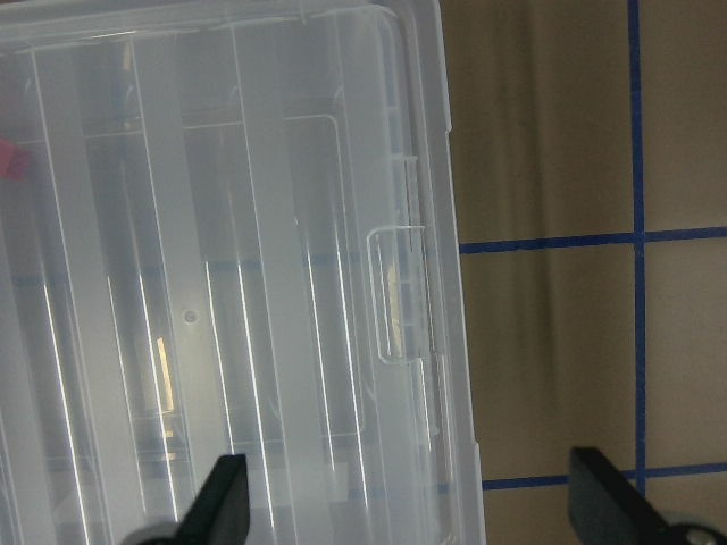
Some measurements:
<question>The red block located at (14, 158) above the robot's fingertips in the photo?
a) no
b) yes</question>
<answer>b</answer>
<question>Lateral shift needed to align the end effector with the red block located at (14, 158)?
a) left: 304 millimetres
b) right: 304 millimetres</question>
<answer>a</answer>
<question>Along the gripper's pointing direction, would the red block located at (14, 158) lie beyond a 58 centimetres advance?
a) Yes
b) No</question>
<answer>b</answer>
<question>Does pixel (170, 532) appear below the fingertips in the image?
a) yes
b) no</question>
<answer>a</answer>
